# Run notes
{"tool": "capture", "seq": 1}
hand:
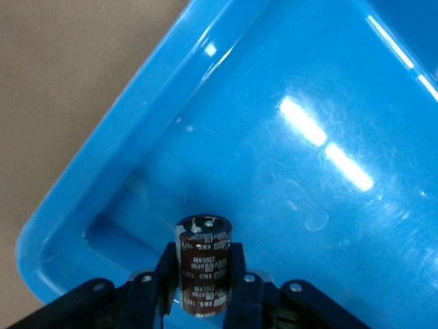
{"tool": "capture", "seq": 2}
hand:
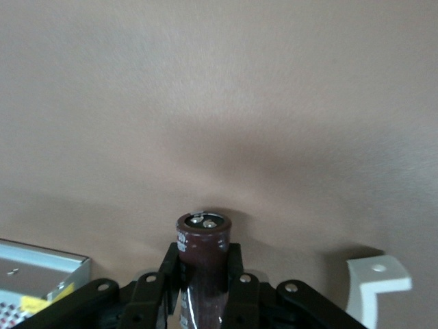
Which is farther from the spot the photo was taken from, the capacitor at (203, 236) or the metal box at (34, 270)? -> I think the metal box.
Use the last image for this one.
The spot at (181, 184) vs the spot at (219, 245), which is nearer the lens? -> The spot at (219, 245) is nearer.
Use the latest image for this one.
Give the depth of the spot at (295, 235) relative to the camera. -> About 17 cm.
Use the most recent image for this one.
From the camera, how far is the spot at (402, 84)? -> It's about 14 cm away.
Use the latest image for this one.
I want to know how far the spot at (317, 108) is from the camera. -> 15 cm or so.
